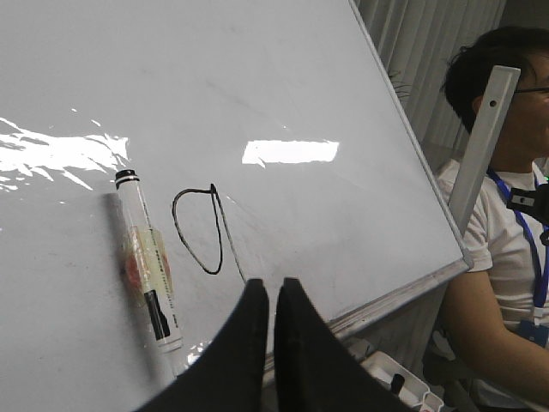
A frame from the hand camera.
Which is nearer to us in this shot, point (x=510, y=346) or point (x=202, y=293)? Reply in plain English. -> Depth-wise, of point (x=510, y=346) and point (x=202, y=293), the nearer is point (x=202, y=293).
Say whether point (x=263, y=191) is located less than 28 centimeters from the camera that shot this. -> No
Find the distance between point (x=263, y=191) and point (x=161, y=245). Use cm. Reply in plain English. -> The distance of point (x=263, y=191) from point (x=161, y=245) is about 13.9 centimeters.
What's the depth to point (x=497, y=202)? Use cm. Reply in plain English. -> Point (x=497, y=202) sits 80.5 centimeters from the camera.
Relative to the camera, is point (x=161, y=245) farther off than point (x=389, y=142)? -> No
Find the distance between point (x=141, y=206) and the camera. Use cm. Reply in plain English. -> Point (x=141, y=206) appears at a camera distance of 26.6 centimeters.
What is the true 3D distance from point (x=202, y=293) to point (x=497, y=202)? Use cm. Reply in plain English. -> Point (x=202, y=293) and point (x=497, y=202) are 69.7 centimeters apart.
